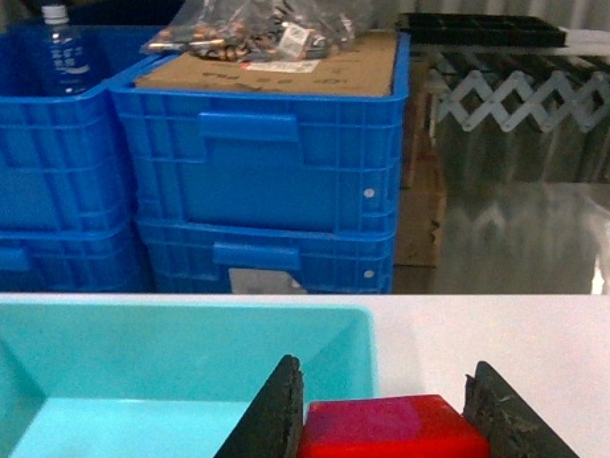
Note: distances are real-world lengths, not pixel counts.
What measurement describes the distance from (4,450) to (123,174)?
1.073 ft

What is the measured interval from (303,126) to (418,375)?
0.277m

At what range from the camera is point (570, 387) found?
0.463m

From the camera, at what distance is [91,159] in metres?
0.588

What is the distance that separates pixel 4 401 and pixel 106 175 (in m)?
0.268

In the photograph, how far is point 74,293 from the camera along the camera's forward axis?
667 millimetres

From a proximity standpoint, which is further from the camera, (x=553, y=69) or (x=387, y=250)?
(x=553, y=69)

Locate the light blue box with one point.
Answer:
[162, 315]

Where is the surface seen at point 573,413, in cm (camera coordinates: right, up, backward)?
(23.1, -15.9, -43.7)

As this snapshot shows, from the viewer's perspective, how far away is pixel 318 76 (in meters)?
0.687

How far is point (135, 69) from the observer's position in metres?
0.672

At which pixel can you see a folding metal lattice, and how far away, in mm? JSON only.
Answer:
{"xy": [532, 94], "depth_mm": 1437}

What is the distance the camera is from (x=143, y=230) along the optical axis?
0.657 meters

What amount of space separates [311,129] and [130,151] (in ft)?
0.693

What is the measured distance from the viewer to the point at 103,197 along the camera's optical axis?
0.613 metres

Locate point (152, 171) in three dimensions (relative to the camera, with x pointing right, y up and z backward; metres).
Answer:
(-0.173, 0.065, -0.618)

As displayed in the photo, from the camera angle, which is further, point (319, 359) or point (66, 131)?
point (66, 131)

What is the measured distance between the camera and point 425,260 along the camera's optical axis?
1.098m

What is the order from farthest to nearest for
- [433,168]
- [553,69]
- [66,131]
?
[553,69] → [433,168] → [66,131]
